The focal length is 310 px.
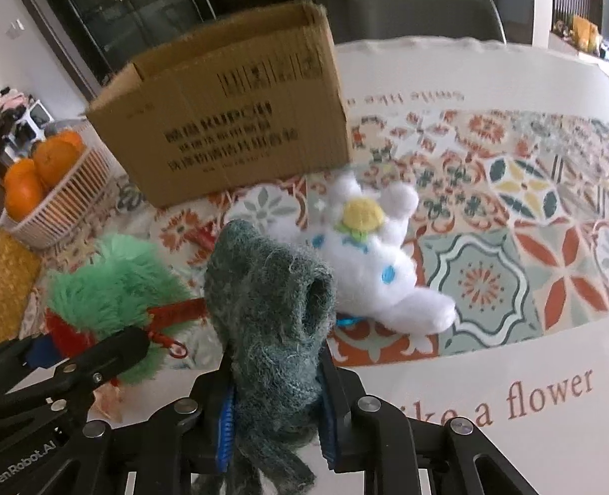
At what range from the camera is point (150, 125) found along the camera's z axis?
239 millimetres

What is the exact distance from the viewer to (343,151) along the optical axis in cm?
29.0

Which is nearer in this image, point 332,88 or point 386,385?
point 386,385

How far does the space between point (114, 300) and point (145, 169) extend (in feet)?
0.668

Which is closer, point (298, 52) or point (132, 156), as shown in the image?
point (298, 52)

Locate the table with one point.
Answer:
(521,448)

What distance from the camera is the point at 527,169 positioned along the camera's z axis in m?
0.266

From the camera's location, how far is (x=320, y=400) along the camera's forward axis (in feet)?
0.270

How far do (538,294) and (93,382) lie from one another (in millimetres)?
296

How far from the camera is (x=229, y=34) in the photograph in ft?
0.962

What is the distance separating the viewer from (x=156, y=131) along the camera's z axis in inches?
9.67

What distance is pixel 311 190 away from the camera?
0.303 m

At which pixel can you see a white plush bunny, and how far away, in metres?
(376,253), 0.183 metres

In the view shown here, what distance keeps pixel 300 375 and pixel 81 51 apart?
192.3cm

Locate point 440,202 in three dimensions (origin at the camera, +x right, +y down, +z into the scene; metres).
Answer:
(0.125, -0.042, 0.264)

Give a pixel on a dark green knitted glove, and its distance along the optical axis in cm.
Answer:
(271, 323), 8.6 cm

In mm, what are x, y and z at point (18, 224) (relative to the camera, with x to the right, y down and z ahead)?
(-407, -42, 301)

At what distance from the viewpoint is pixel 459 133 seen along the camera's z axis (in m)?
0.312

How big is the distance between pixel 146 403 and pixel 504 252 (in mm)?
327

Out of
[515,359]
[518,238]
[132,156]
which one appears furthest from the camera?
[132,156]
